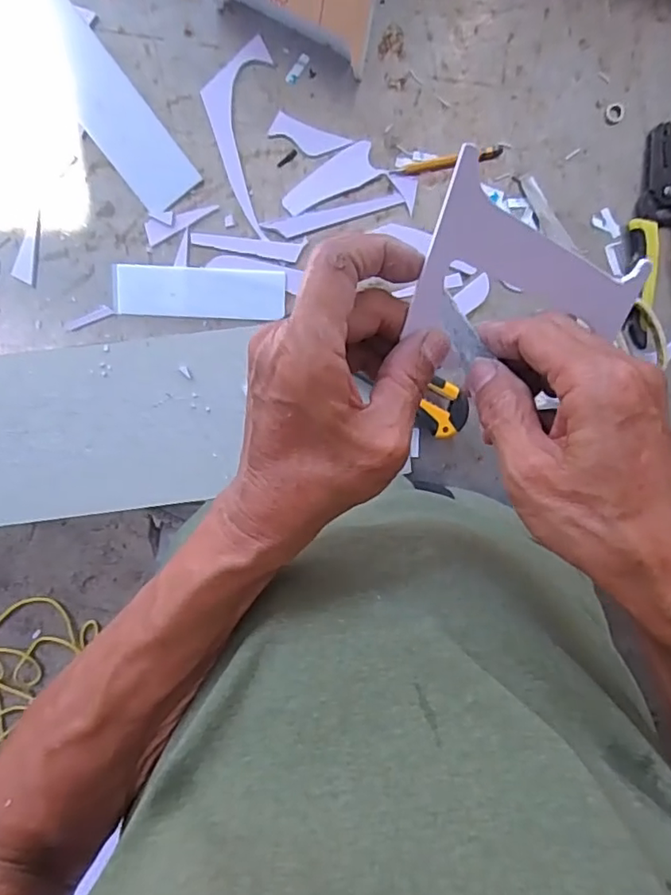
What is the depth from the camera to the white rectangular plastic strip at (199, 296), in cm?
46.7
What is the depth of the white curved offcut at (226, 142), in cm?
45.6
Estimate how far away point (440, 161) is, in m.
0.464
